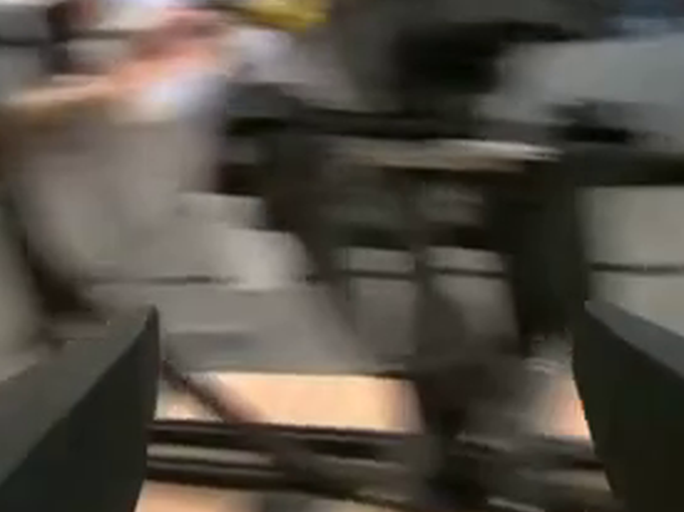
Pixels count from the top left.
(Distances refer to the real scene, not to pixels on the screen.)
distance from the spot at (476, 172) to the spot at (575, 470):
44.3cm
line length the spot at (645, 339) to the spot at (503, 403):
59.1cm
depth to the spot at (58, 413):
7.3cm
the spot at (503, 403) observed depth:
66.7cm
range the spot at (269, 384) to the spot at (50, 93):
174.5cm
sensor-to-spot at (269, 384) distance:
93.2cm
